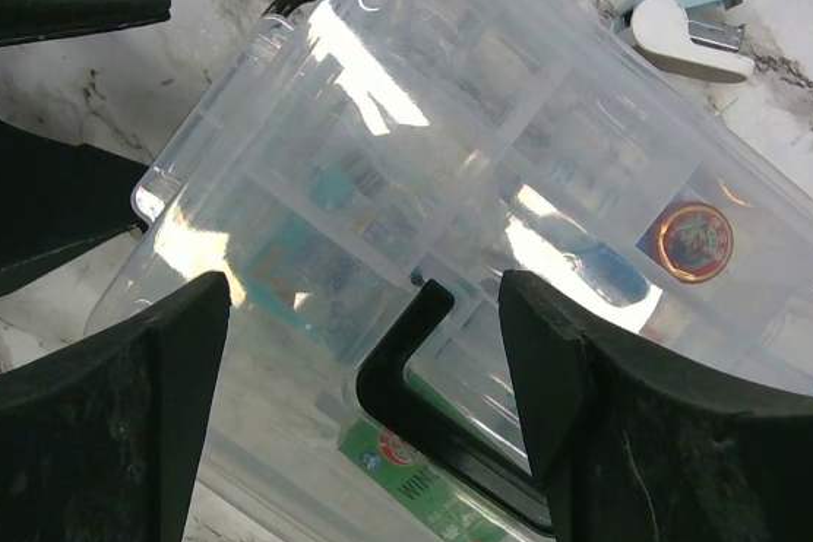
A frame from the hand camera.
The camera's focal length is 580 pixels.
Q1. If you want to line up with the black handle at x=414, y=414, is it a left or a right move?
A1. Right, as far as I can tell.

